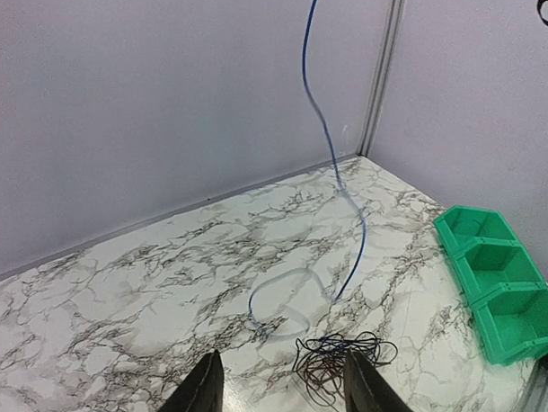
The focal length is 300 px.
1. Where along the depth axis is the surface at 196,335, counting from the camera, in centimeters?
40.7 cm
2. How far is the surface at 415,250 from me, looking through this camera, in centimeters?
58.8 cm
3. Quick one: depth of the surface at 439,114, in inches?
28.3 in
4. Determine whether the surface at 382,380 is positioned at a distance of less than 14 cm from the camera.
yes
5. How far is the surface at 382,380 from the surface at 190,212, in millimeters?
601 mm
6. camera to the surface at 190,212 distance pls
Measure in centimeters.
63.1 cm
